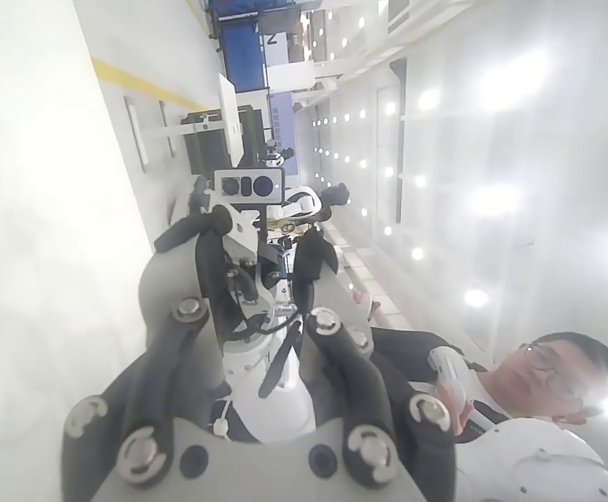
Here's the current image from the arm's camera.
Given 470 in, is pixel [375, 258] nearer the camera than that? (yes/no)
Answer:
Yes.
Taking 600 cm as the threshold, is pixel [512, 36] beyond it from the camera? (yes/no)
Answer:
No.
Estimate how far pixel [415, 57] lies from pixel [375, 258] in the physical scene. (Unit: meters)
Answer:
roughly 3.752 m
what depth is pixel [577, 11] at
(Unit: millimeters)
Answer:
Estimated at 3570 mm.
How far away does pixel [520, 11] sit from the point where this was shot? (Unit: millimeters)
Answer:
Around 4013 mm.
